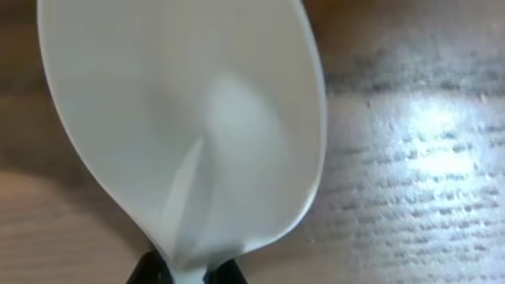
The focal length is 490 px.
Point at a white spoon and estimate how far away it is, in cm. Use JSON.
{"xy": [181, 50], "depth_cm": 6.7}
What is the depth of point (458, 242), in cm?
8.0
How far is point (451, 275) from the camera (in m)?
0.085
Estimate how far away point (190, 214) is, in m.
0.082
